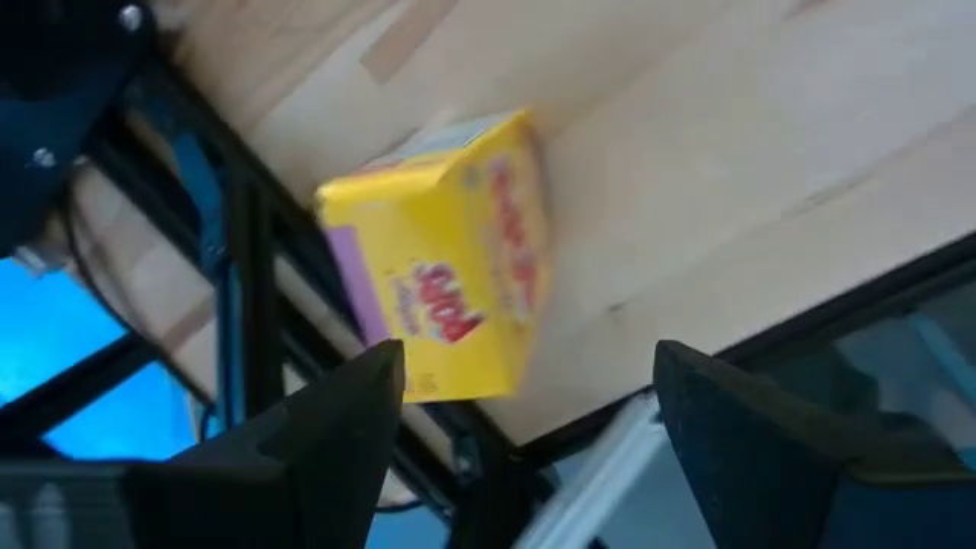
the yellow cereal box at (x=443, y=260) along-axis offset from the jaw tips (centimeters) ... 2.7
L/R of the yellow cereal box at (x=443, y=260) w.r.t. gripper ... left
